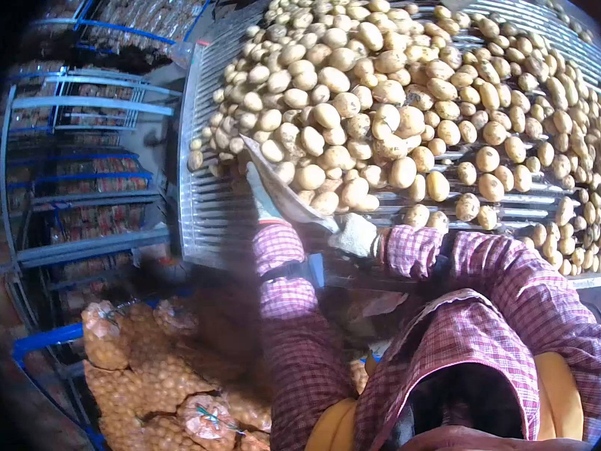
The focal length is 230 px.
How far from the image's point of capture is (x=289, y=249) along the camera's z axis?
42.7cm

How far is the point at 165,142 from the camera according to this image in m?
2.434

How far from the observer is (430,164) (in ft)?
1.335

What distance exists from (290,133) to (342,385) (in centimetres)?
46.1

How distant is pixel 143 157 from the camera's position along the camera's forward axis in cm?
254.3

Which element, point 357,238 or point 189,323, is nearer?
point 357,238

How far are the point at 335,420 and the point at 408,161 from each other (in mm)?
443

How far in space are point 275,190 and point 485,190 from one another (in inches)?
16.41

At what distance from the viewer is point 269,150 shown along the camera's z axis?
49.7cm

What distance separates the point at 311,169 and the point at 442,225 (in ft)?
0.974

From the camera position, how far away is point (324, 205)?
0.466 meters

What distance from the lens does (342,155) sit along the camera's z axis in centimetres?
44.0

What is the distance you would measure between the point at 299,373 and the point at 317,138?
15.96 inches

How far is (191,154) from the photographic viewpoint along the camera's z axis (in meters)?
0.786

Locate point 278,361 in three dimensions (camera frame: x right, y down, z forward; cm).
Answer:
(-3.3, 19.3, 28.7)

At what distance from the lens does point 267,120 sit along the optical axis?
1.602ft

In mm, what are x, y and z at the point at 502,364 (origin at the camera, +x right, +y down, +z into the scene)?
(147, 102, 95)

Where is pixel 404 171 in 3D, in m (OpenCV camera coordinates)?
(0.200, -0.105, 0.408)

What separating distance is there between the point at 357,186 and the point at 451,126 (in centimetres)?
24.7
